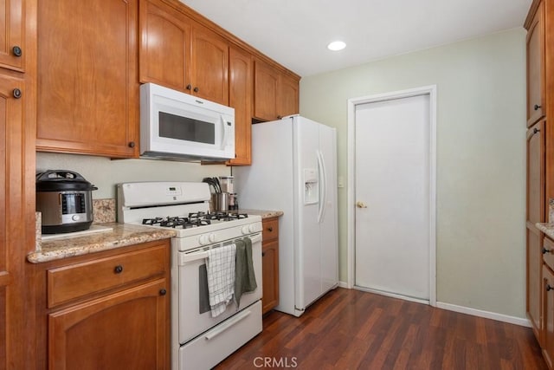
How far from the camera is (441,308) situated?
277cm

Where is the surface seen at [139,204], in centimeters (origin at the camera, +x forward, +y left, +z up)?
(208, 95, -14)

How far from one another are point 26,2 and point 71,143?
2.12 feet

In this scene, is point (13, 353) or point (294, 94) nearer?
point (13, 353)

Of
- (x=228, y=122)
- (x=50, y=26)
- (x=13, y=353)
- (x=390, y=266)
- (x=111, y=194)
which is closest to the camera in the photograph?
(x=13, y=353)

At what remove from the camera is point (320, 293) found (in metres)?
2.91

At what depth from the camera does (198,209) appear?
101 inches

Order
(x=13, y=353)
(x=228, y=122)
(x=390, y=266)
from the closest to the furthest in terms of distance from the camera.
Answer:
(x=13, y=353), (x=228, y=122), (x=390, y=266)

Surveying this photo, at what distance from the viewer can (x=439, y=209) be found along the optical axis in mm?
2771

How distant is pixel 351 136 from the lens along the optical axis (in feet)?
10.6

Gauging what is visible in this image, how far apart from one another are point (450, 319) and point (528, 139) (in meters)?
1.58

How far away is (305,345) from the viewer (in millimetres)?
2166

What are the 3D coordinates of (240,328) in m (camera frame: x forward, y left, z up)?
(2.12, 0.26, -1.01)

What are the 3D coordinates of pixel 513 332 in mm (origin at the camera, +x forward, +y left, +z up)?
(2332, -1840, -1144)

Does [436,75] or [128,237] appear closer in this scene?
[128,237]

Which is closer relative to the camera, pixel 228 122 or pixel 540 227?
pixel 540 227

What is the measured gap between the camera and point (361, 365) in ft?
6.34

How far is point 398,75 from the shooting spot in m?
2.96

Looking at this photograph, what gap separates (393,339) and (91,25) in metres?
2.84

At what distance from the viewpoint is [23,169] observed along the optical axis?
3.98ft

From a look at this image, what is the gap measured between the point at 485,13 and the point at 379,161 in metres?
1.44

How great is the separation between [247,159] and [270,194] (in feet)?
1.26

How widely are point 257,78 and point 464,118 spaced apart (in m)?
1.90
